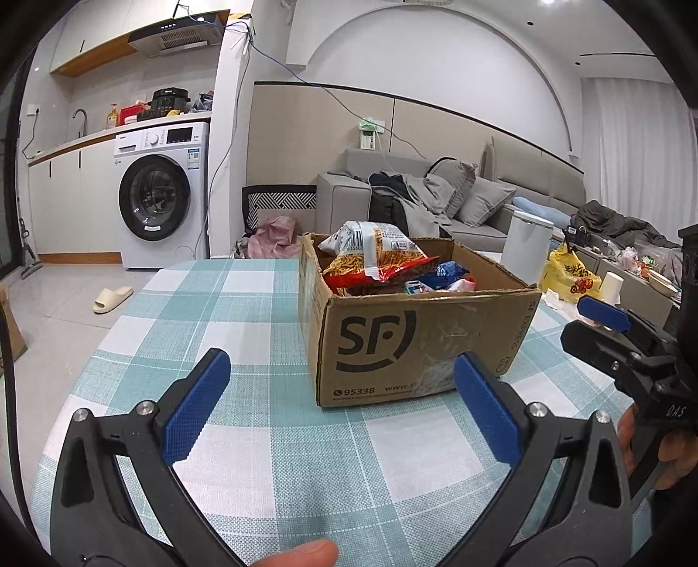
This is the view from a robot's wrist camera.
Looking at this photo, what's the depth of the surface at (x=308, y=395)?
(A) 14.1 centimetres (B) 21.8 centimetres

(B) 21.8 centimetres

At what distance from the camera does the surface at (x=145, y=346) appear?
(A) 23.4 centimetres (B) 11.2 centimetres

(A) 23.4 centimetres

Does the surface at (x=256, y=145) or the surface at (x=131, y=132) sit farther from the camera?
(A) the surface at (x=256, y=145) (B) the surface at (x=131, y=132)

(A) the surface at (x=256, y=145)

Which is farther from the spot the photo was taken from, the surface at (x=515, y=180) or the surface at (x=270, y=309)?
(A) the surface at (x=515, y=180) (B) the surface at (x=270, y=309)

(A) the surface at (x=515, y=180)

